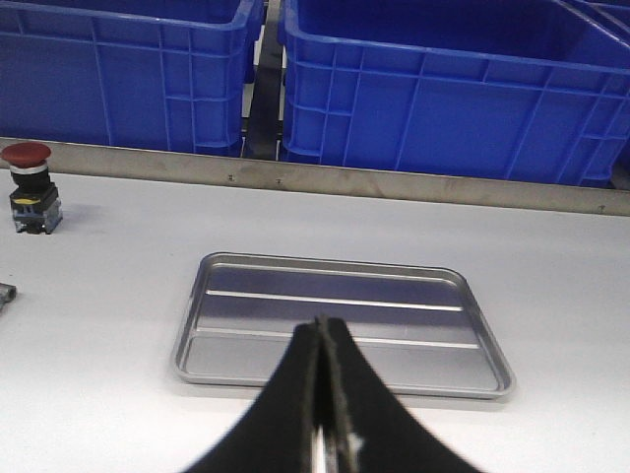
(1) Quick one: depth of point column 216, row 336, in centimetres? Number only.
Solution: 35.8
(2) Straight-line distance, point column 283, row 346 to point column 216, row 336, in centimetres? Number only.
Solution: 5.0
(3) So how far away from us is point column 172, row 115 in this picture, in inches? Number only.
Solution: 21.3
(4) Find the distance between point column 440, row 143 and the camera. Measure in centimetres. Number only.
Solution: 56.8
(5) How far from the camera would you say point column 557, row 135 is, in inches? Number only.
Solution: 22.1
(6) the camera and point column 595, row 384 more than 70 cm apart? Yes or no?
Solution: no
